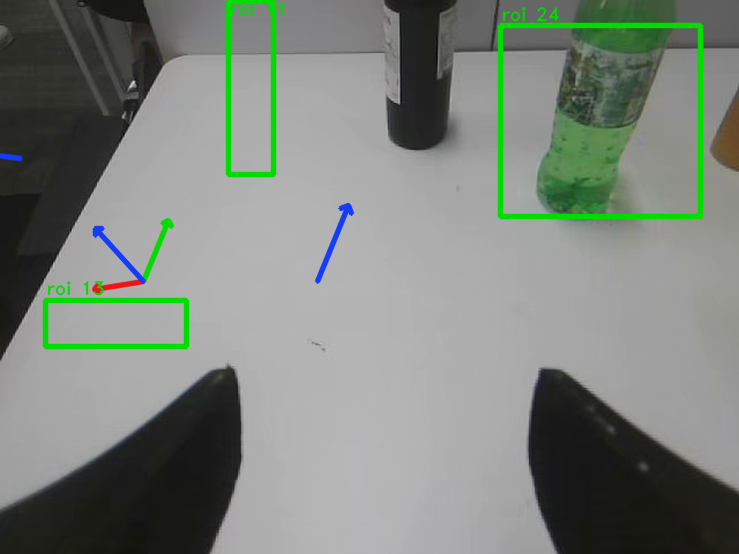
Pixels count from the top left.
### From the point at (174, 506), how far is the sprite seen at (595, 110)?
around 36.9 centimeters

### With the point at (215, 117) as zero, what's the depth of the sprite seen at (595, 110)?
around -17.5 centimeters

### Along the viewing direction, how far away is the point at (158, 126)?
around 54.3 centimeters

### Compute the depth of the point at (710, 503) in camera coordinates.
around 7.2 centimeters

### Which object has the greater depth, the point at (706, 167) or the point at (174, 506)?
the point at (706, 167)

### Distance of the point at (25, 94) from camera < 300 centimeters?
yep

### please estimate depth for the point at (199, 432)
around 9.5 centimeters

